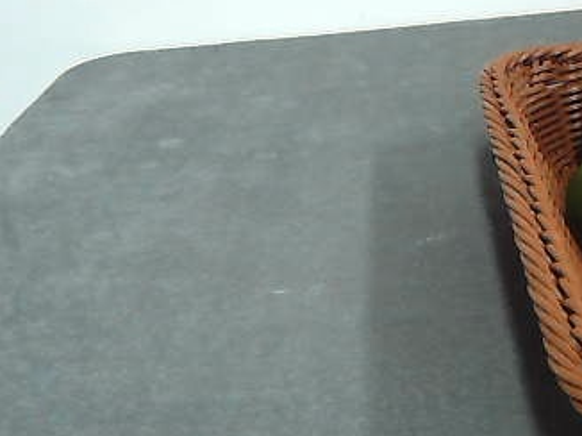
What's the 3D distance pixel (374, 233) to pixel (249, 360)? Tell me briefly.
The distance separating pixel (374, 233) and pixel (249, 360) is roughly 11.0 cm.
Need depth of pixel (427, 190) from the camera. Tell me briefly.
Measured from the camera, pixel (427, 190) is 44.1 cm away.
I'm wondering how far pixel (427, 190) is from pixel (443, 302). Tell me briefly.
The 3D distance between pixel (443, 302) and pixel (427, 190) comes to 10.8 cm.
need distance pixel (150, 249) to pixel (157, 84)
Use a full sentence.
Measured in 3D, the distance from pixel (150, 249) to pixel (157, 84) is 27.7 cm.
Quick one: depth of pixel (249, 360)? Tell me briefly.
In camera coordinates, pixel (249, 360) has a depth of 33.0 cm.
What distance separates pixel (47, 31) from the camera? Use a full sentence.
As far as I can tell, pixel (47, 31) is 73.4 cm from the camera.
